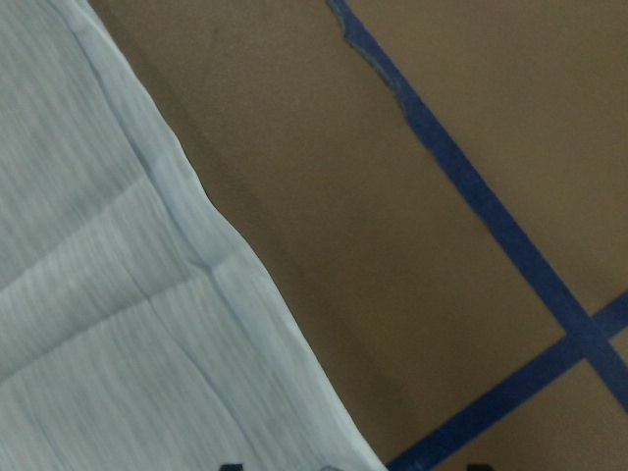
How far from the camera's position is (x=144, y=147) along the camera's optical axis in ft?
0.576

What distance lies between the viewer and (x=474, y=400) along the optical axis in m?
0.160

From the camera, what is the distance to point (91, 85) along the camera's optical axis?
0.181 m

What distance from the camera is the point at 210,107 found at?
0.585ft

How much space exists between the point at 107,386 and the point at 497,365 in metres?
0.141

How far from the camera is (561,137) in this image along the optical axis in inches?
6.61

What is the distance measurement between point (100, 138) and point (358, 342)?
0.416 feet

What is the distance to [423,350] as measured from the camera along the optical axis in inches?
6.41

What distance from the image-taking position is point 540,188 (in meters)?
0.166

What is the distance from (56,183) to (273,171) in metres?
0.086

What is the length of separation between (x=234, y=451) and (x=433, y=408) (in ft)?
0.237

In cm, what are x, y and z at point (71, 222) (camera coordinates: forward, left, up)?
(17.5, 9.4, 0.5)

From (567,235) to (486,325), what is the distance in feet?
0.145

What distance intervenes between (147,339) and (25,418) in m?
0.055

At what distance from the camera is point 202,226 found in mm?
170

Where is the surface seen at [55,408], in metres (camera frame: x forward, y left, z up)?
(0.166, 0.096, -0.064)

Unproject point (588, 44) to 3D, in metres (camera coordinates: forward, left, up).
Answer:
(0.171, -0.103, 0.072)

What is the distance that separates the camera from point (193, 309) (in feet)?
0.548
